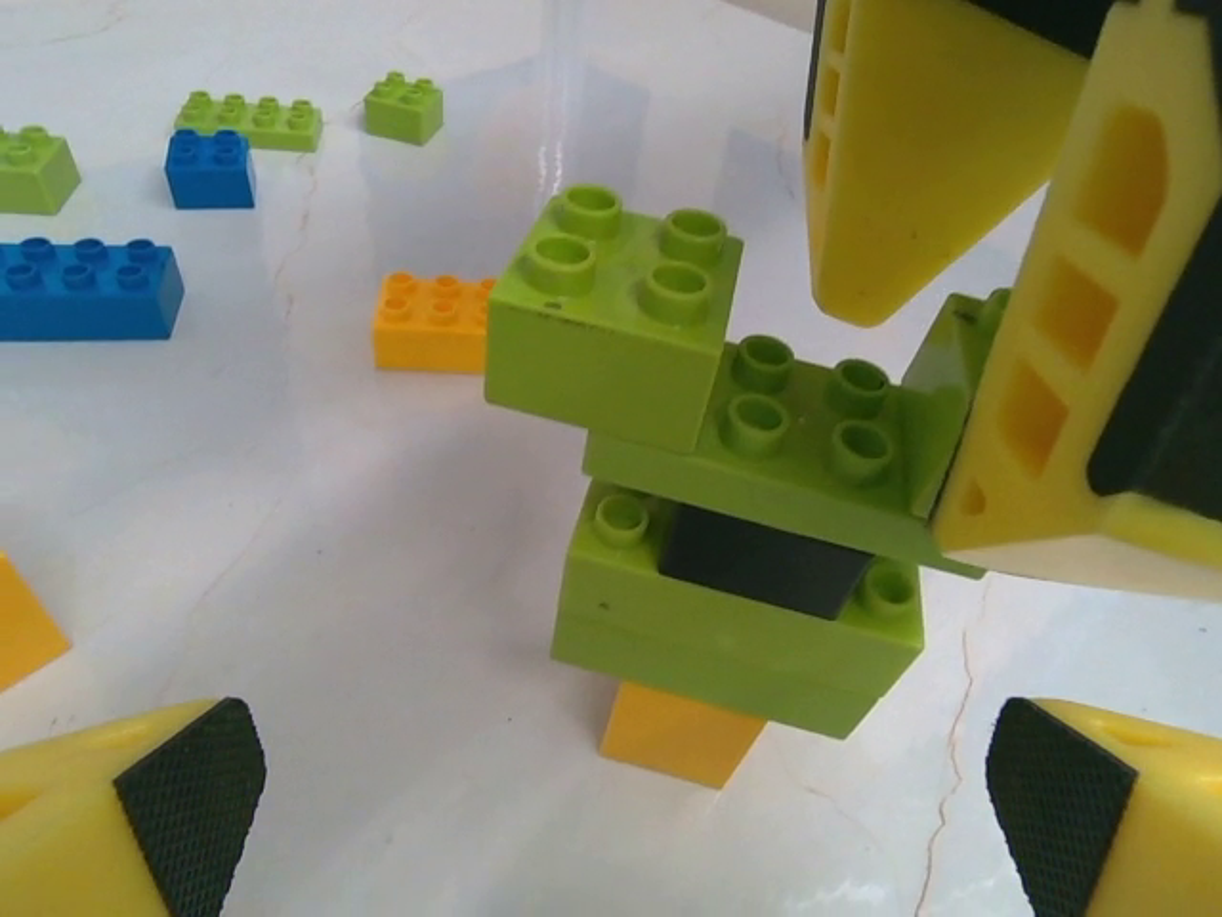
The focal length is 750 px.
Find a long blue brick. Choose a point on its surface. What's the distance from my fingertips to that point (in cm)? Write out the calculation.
Where the fingertips would meet: at (624, 736), depth ≈ 9.4 cm
Long blue brick: at (86, 287), depth ≈ 24.9 cm
Ahead = object depth − fingertip depth = 24.9 − 9.4 = 15.5 cm
Right of the fingertips ≈ -17.7 cm
Down from the fingertips ≈ -9.2 cm
Total distance = √(ahead² + right² + down²) = √(15.5² + (-17.7)² + (-9.2)²) = 25.3 cm
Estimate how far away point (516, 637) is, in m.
0.203
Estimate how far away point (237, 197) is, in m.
0.325
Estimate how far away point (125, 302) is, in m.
0.251
